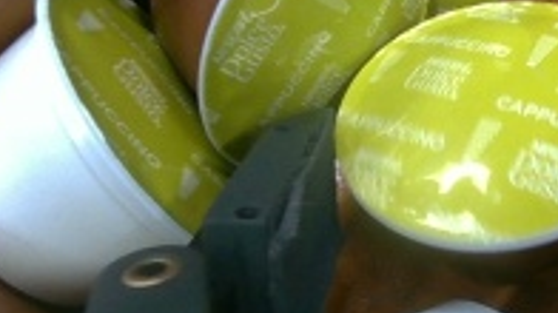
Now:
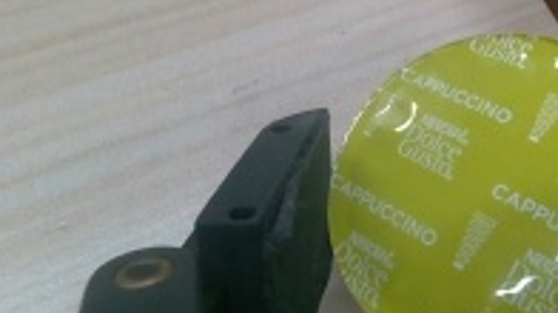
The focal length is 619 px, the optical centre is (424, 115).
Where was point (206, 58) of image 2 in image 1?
out of view
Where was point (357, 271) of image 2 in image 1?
moved
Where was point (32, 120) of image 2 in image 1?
out of view
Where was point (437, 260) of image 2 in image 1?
moved
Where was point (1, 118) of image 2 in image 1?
out of view
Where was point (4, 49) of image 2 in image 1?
out of view
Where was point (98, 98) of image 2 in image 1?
out of view
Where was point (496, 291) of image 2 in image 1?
moved
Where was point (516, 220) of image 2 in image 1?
moved
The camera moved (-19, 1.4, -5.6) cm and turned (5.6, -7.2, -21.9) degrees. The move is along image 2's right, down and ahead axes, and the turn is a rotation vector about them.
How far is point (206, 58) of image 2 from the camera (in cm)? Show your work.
Same point in image 1: out of view, so can't triangulate
Estimated depth ≈ 14.9 cm
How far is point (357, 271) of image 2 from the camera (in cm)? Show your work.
Same point in image 1: it moved, so can't triangulate
Estimated depth ≈ 8.8 cm
